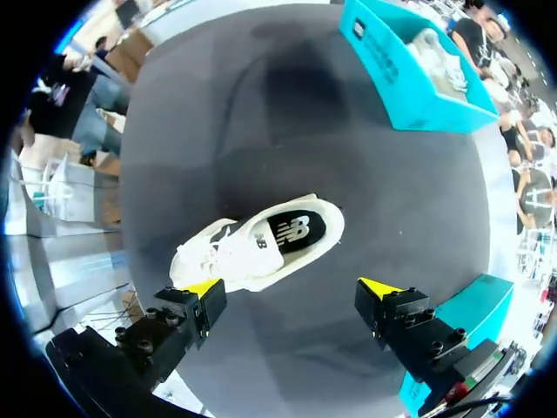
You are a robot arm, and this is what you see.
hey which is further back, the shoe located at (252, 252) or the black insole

the black insole

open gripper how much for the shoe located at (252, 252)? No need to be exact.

8 cm

